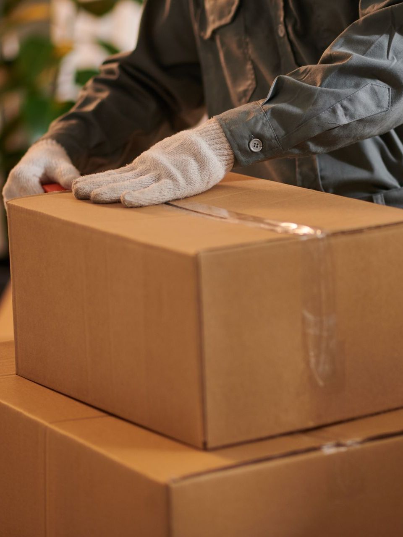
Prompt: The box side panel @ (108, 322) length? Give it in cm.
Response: 35 cm

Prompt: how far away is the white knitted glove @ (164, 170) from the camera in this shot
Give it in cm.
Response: 146 cm

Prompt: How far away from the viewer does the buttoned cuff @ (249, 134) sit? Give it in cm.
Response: 149 cm

